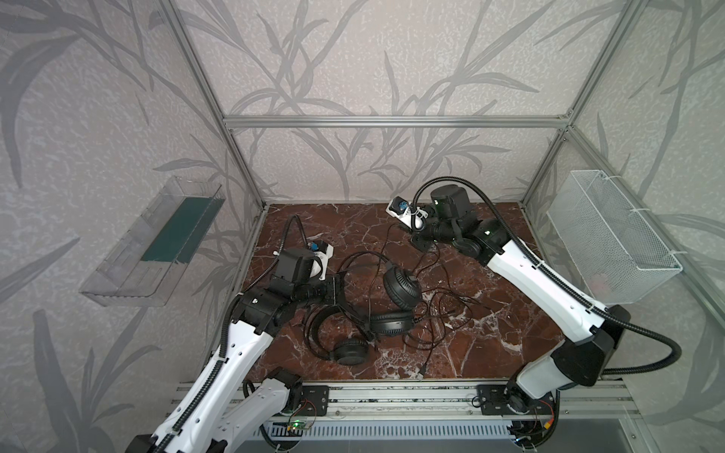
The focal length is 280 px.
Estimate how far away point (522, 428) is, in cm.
82.7
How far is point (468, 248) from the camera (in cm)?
51.1
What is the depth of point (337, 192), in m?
1.24
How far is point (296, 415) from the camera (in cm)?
72.6
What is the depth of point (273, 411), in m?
0.60
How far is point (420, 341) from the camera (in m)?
0.86
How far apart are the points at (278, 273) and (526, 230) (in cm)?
101.0
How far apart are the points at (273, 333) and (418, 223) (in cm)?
36.2
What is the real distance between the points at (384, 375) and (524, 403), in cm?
35.9
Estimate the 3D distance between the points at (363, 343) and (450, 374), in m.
0.27
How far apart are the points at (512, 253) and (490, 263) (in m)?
0.04
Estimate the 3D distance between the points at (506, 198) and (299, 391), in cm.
112.6
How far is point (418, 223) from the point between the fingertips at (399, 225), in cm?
11.2
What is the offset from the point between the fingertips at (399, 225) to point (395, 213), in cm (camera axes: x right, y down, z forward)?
-1.6, -2.6, -11.4
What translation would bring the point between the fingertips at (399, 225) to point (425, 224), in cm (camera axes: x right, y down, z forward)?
5.1, -0.4, -10.9
